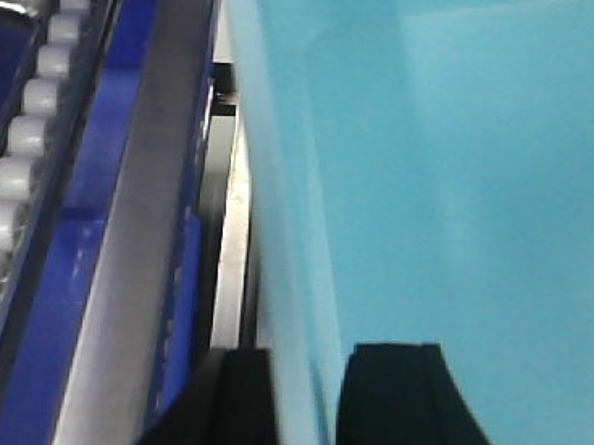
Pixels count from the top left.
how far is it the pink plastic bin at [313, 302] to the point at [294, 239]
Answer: Not in this picture
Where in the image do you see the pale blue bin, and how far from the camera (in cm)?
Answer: [586, 223], 20.1 cm
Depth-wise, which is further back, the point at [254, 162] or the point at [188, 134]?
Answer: The point at [188, 134]
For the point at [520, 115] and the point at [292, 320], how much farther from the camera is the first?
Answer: 11.0 cm
